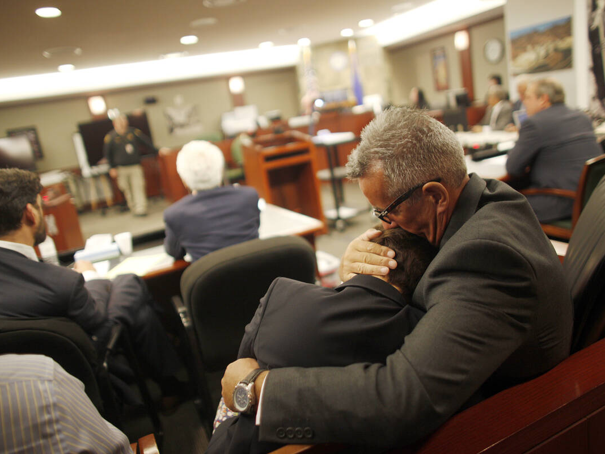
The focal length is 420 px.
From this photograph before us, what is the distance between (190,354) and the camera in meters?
1.94

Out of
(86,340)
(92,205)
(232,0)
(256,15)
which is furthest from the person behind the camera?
(92,205)

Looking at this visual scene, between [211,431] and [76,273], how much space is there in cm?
93

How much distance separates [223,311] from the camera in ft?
5.45

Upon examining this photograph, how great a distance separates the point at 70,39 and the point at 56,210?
2.16 m

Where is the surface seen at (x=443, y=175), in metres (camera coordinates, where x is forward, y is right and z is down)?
(0.95, 0.32, -0.12)

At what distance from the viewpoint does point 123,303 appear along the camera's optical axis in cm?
194

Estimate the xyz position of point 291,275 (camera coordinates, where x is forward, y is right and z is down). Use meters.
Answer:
(1.62, -0.04, 0.19)

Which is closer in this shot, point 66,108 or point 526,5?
point 526,5

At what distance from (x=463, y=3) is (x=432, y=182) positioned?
334 inches

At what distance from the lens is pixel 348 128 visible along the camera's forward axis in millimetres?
8086

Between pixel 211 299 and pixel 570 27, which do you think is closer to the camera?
pixel 211 299

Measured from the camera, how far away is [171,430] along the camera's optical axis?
201 cm

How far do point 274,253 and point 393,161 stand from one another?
724 millimetres

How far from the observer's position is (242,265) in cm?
153

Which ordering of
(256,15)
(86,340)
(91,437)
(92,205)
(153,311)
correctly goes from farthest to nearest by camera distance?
1. (92,205)
2. (256,15)
3. (153,311)
4. (86,340)
5. (91,437)

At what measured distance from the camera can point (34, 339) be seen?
125cm

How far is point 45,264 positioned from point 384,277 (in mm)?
1295

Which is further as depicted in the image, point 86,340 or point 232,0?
point 232,0

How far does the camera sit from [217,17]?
5.32m

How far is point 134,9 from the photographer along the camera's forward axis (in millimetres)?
4296

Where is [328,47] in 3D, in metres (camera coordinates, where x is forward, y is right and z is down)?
(9.95, 0.61, -4.24)

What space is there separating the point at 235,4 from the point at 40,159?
22.1ft
